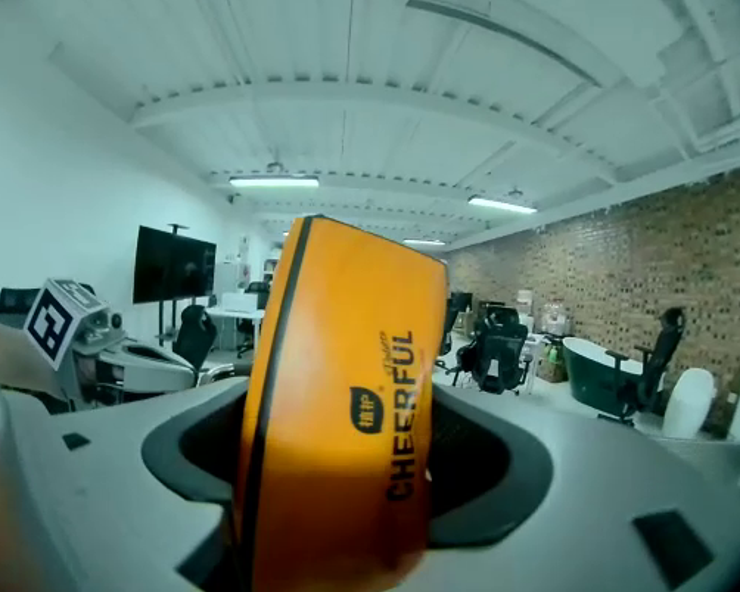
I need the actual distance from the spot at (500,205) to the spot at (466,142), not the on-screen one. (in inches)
around 42.8 in
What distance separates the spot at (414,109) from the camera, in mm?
around 1411 mm
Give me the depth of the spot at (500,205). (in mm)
around 2709 mm
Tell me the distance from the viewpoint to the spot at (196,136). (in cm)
around 168.4 cm
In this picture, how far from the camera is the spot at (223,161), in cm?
around 228.9 cm
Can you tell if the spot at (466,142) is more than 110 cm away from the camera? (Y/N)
Y
